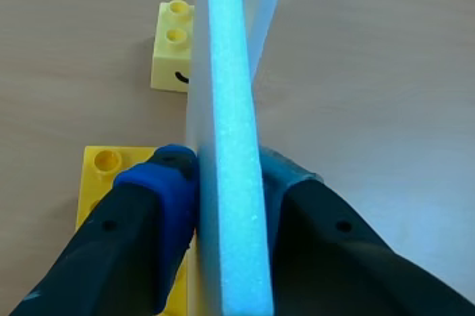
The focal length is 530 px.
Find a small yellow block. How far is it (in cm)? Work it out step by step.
Location: (174, 47)
Opposite edges: (168, 91), (177, 1)
Span in the image = sqrt((177 - 168)**2 + (91 - 1)**2) = 90 px
Actual span ~ 3.7 cm
Depth = focal length * actual span / span in the image = 530 * 3.7 / 90 = 21.8 cm
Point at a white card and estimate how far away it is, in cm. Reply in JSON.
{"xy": [235, 81], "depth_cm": 9.7}
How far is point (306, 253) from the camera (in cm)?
9.6
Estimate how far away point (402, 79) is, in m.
0.231
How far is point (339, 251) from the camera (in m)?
0.085
